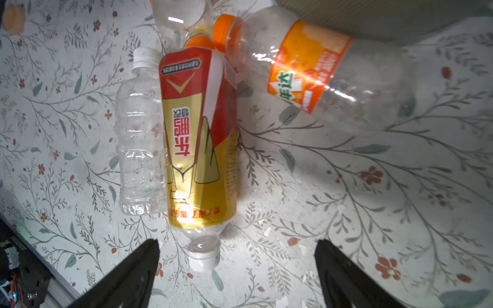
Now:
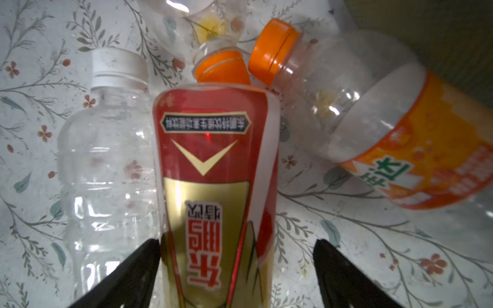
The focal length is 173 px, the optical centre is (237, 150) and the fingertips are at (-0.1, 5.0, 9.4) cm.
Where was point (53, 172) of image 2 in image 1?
[111, 138]
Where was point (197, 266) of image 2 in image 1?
[178, 144]
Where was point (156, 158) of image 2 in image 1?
[160, 92]
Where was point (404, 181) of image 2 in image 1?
[295, 86]
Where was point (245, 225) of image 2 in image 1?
[201, 118]
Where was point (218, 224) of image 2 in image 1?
[188, 118]
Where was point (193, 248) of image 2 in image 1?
[176, 134]
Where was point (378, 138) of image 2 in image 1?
[273, 60]
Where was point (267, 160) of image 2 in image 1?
[214, 84]
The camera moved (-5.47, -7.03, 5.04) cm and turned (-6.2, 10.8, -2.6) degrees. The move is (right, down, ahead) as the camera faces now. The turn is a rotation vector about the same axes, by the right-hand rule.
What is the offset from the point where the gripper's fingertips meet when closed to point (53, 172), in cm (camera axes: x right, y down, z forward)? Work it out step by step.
Same point in image 1: (111, 138)
Lens distortion: small
Corrected for the turn = (111, 138) rotated by (6.2, -10.8, 2.6) degrees = (51, 107)
Shift in y = 107 − 172 = -65 px
Pixels from centre = 107 − 150 = -43 px
Depth = (focal length × move down − pixels from centre × move ahead) ÷ shift = (173 × (-7.03) − (-43) × 5.04) ÷ (-65) = (-1216.19 − (-216.72)) ÷ (-65) = -999.47 ÷ (-65) = 15.4 cm
Right of the camera ≈ -16.4 cm
Down from the camera ≈ 1.8 cm
From the fingertips = (right, down, depth) − fingertips = (-16.4, 1.8, 15.4) − (-0.1, 5.0, 9.4) = (-16.3, -3.2, 6.0) cm
Between the fingers? no
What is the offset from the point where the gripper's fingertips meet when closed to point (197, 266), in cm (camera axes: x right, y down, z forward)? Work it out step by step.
Same point in image 1: (178, 144)
Lens distortion: small
Corrected for the turn = (178, 144) rotated by (6.2, -10.8, 2.6) degrees = (138, 120)
Shift in y = 120 − 266 = -146 px
Pixels from centre = 120 − 150 = -30 px
Depth = (focal length × move down − pixels from centre × move ahead) ÷ shift = (173 × (-7.03) − (-30) × 5.04) ÷ (-146) = (-1216.19 − (-151.2)) ÷ (-146) = -1064.99 ÷ (-146) = 7.3 cm
Right of the camera ≈ -1.7 cm
Down from the camera ≈ 4.6 cm
From the fingertips = (right, down, depth) − fingertips = (-1.7, 4.6, 7.3) − (-0.1, 5.0, 9.4) = (-1.6, -0.4, -2.1) cm
Between the fingers? maybe
